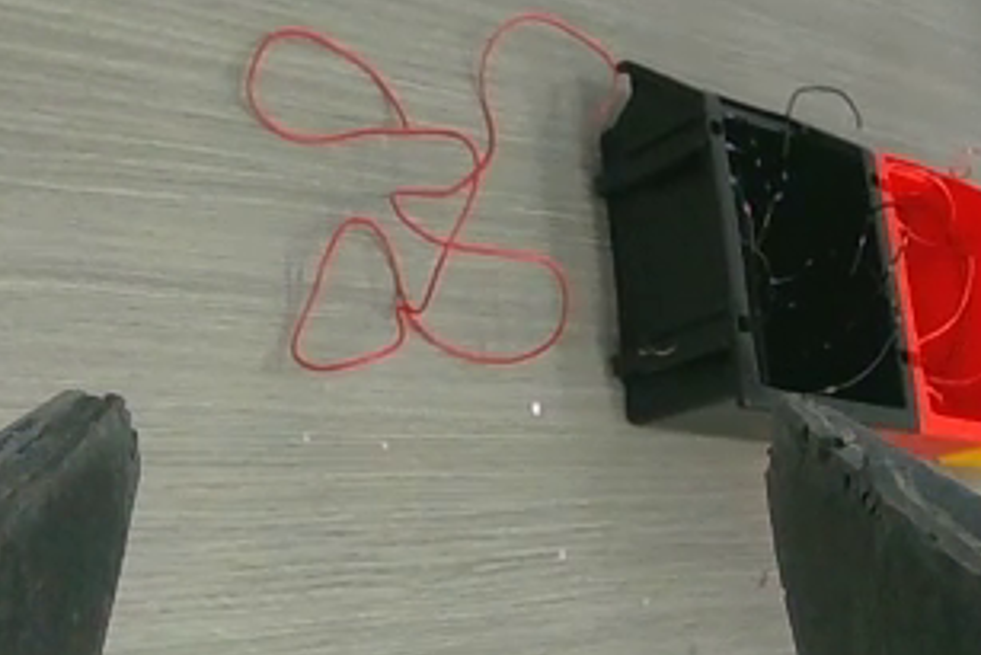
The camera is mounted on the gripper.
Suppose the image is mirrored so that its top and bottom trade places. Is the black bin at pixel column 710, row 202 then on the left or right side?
right
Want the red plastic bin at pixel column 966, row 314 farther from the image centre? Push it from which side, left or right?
left
